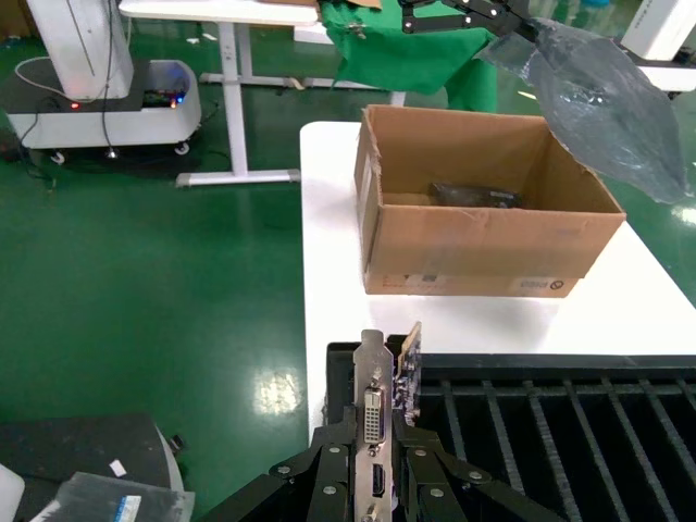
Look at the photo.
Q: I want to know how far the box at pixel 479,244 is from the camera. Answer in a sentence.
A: The box at pixel 479,244 has a depth from the camera of 54.3 centimeters.
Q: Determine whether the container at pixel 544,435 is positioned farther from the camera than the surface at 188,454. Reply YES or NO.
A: NO
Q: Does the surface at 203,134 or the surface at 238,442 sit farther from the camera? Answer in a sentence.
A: As for the surface at 203,134 and the surface at 238,442, the farther away is the surface at 203,134.
